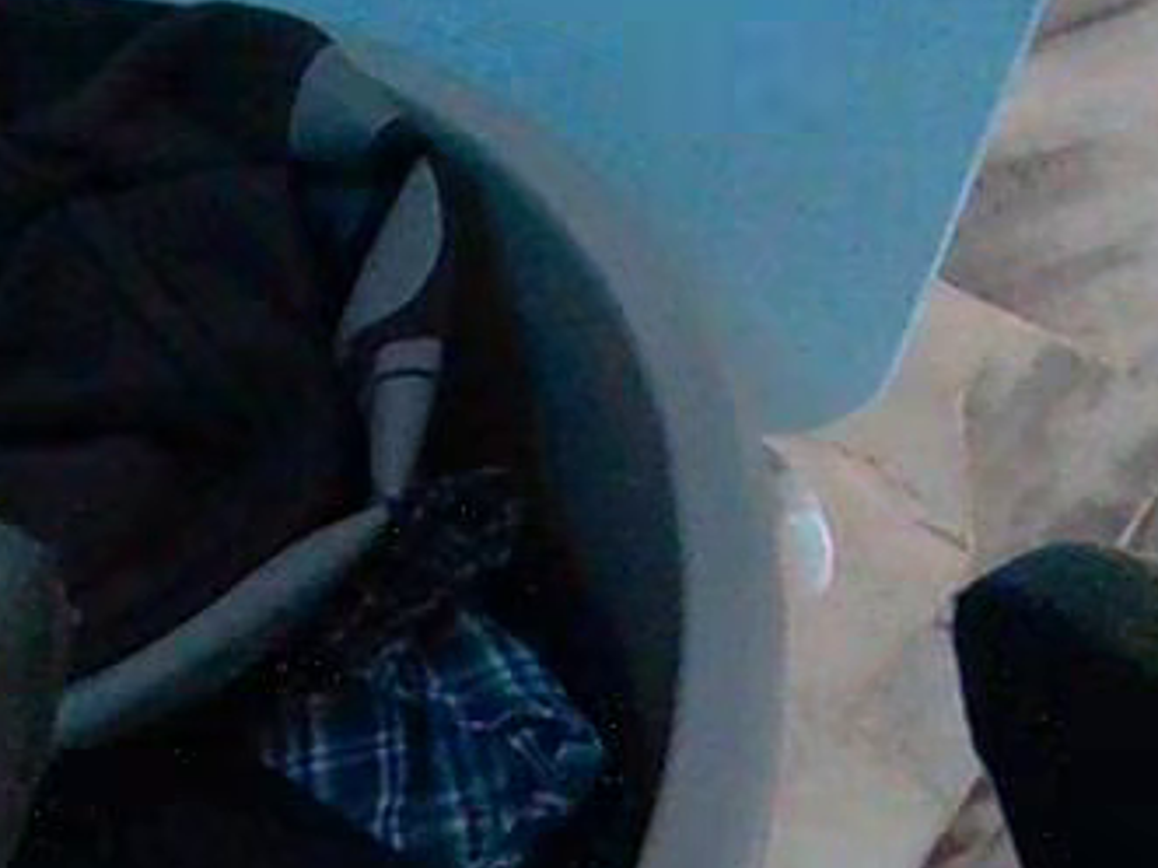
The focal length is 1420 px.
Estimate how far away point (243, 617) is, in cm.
22.1
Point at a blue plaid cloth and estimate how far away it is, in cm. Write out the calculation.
Location: (449, 750)
Edges: (355, 674), (559, 822)
Apparent size = √((559 - 355)² + (822 - 674)²) = 252 px
Actual size ≈ 4.9 cm
Distance = focal length × actual size / apparent size = 1420 × 4.9 / 252 = 27.6 cm
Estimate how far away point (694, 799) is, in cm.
17.4
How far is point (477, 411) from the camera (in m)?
0.271
